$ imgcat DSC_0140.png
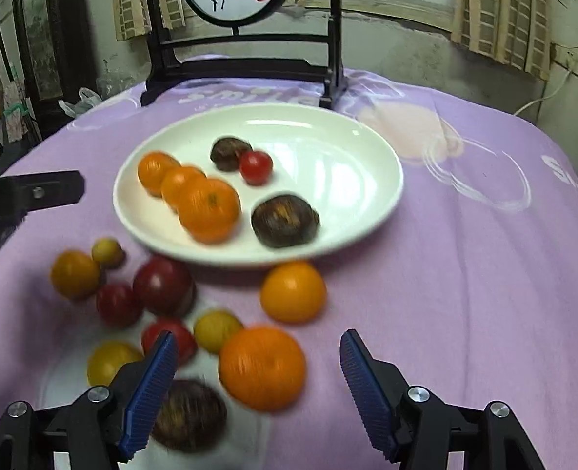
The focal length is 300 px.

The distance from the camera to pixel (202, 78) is 50 centimetres.
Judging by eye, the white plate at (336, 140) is 32 centimetres from the camera.
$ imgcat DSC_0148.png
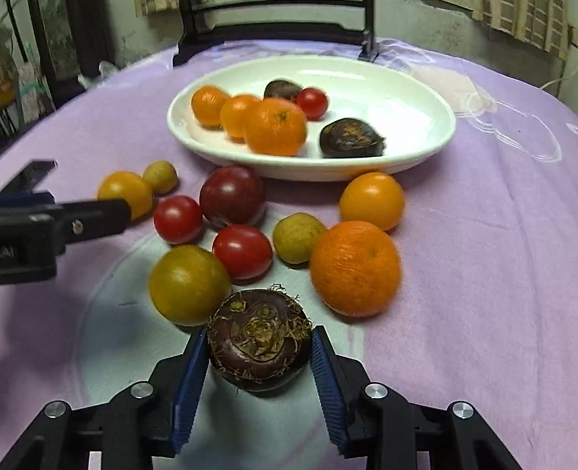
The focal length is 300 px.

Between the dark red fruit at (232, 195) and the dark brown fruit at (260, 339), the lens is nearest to the dark brown fruit.
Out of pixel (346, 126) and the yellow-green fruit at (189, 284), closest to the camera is the yellow-green fruit at (189, 284).
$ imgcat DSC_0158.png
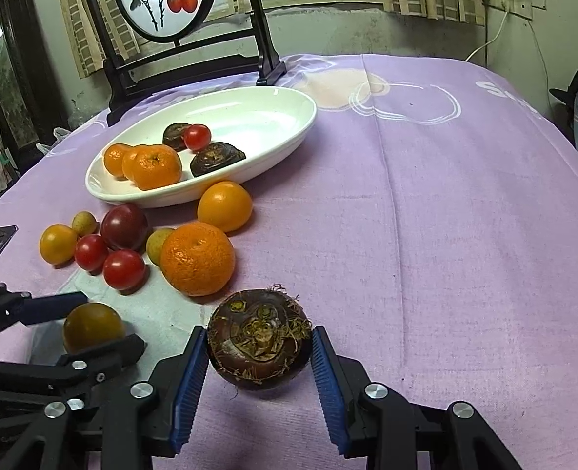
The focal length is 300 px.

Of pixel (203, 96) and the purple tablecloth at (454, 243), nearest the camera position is the purple tablecloth at (454, 243).
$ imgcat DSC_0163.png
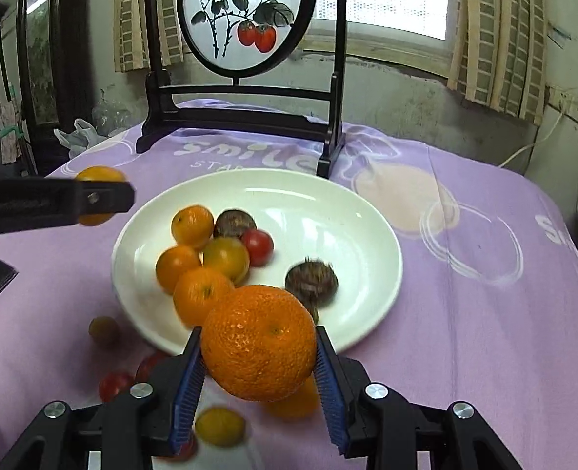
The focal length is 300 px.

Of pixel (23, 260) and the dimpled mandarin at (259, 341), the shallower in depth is the dimpled mandarin at (259, 341).
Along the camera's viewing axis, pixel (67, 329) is 20 centimetres out.
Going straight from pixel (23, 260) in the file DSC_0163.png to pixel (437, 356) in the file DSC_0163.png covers 45 centimetres.
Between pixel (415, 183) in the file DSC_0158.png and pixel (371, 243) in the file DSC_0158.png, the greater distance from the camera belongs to pixel (415, 183) in the file DSC_0158.png.
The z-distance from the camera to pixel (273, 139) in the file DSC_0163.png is 51 centimetres.
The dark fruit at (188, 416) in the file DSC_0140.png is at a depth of 12 centimetres.
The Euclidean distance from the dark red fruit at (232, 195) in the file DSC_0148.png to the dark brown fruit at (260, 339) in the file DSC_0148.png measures 8 centimetres.
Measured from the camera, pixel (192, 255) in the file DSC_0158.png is 16 centimetres away.
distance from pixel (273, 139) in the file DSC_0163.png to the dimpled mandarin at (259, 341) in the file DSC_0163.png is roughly 47 centimetres
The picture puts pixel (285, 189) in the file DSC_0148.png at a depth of 20 centimetres.
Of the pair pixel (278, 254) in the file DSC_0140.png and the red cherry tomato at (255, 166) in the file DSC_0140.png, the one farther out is the red cherry tomato at (255, 166) in the file DSC_0140.png.
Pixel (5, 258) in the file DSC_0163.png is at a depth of 25 centimetres.
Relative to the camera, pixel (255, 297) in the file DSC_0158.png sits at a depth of 12 centimetres.
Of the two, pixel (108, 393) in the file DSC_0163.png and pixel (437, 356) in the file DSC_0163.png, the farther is pixel (437, 356) in the file DSC_0163.png.
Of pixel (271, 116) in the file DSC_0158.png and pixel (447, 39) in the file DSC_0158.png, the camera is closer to pixel (271, 116) in the file DSC_0158.png.
